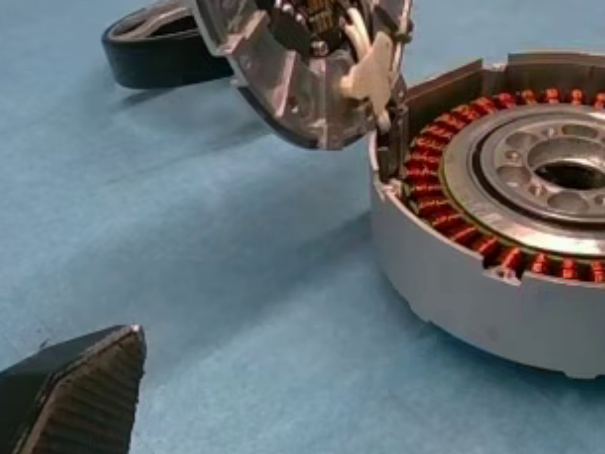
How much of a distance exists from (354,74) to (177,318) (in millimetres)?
69

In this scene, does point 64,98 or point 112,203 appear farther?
point 64,98

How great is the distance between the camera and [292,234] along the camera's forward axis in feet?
0.68

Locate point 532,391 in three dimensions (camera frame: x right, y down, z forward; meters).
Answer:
(0.050, 0.036, 0.166)

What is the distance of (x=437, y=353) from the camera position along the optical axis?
6.85 inches

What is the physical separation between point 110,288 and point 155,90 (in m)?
0.09

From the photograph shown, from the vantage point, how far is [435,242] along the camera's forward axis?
6.00 inches

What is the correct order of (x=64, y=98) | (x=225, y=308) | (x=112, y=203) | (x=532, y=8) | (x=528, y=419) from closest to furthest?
(x=528, y=419)
(x=225, y=308)
(x=112, y=203)
(x=64, y=98)
(x=532, y=8)

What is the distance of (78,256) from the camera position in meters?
0.20

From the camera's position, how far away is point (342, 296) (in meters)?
0.19

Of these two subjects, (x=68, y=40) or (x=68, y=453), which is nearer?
(x=68, y=453)

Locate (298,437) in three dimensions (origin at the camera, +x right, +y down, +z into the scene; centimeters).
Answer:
(-0.1, 4.3, 15.8)

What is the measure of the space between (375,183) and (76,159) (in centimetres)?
10.5

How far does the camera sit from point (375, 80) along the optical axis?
0.591 feet

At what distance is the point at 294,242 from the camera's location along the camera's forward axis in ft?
0.67

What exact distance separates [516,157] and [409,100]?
0.103 feet

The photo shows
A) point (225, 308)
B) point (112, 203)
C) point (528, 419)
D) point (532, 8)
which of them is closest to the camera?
point (528, 419)

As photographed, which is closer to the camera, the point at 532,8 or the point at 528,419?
the point at 528,419

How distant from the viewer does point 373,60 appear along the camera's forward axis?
7.06 inches

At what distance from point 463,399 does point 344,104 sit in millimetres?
69

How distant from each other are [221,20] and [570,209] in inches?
3.34

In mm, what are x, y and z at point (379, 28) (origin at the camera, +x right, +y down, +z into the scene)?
(19, -48, 188)

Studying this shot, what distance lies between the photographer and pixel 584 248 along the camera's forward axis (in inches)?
6.16
